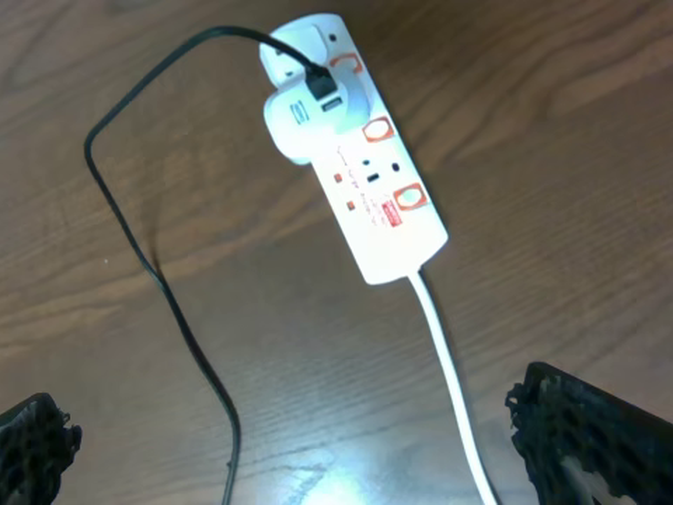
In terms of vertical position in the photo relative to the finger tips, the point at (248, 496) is further down.
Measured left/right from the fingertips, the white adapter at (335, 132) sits 40 mm right.
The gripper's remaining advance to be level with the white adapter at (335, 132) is 235 mm.
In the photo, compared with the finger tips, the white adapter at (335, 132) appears higher.
